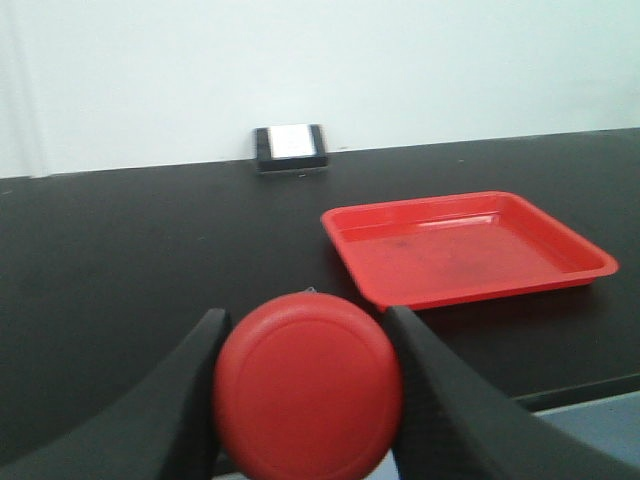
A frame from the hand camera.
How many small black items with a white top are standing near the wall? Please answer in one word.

One

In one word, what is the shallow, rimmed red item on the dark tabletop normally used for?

Carrying

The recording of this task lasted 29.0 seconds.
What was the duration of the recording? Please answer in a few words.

29.0 seconds

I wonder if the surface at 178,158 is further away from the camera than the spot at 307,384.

Yes.

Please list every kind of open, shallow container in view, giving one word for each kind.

Tray

